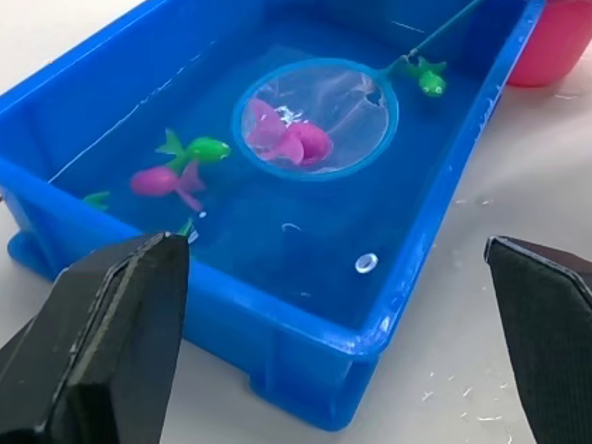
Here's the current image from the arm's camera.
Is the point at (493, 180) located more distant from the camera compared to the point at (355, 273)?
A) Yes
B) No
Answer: A) Yes
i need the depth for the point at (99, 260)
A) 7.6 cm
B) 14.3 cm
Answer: A) 7.6 cm
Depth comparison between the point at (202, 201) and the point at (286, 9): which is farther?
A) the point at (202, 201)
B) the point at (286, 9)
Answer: B) the point at (286, 9)
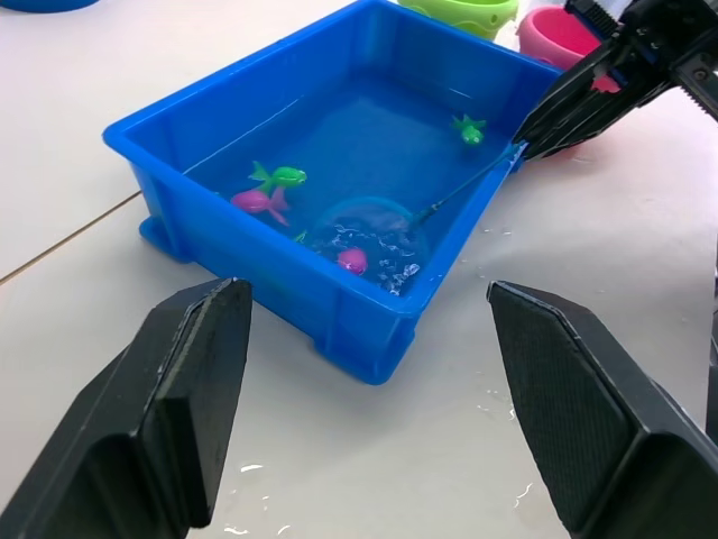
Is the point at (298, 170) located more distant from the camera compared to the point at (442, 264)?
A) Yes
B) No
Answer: A) Yes
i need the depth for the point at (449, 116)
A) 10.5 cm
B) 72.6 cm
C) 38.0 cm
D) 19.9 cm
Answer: C) 38.0 cm
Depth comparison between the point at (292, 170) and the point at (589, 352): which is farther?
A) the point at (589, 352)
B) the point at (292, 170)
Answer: B) the point at (292, 170)
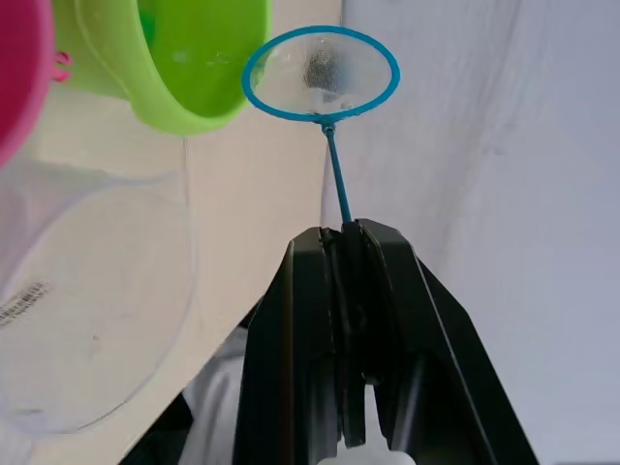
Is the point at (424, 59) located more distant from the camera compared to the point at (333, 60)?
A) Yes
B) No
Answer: A) Yes
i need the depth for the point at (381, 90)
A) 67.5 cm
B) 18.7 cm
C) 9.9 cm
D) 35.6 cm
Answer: B) 18.7 cm
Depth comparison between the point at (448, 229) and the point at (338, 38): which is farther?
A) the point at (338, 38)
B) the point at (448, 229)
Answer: B) the point at (448, 229)
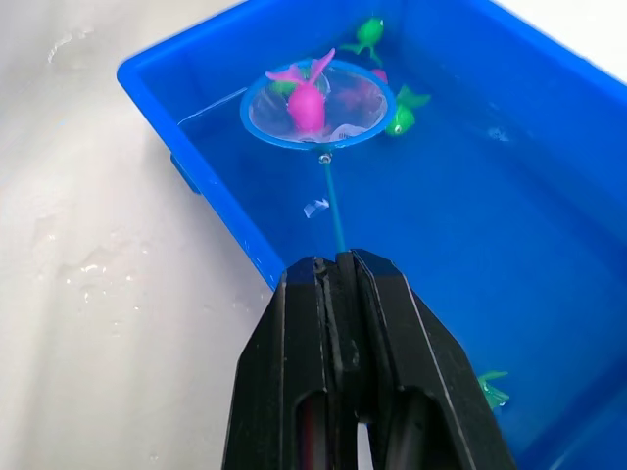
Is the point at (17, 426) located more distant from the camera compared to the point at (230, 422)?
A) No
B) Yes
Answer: B) Yes
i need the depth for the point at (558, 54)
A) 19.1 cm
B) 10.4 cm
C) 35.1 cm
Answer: A) 19.1 cm
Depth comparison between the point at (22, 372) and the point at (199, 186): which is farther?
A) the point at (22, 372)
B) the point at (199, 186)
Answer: A) the point at (22, 372)
